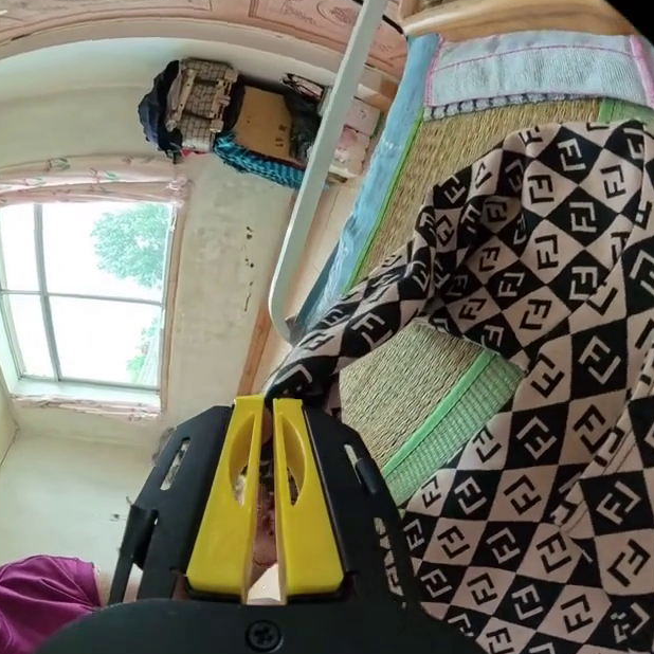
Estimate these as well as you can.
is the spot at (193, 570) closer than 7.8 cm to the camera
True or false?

true

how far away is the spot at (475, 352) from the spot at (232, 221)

approximately 232.7 cm

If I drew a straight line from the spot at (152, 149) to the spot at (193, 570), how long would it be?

approximately 254.3 cm

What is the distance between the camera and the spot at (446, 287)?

approximately 29.3 cm

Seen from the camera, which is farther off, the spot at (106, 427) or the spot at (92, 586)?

the spot at (106, 427)

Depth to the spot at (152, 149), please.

approximately 180.3 cm

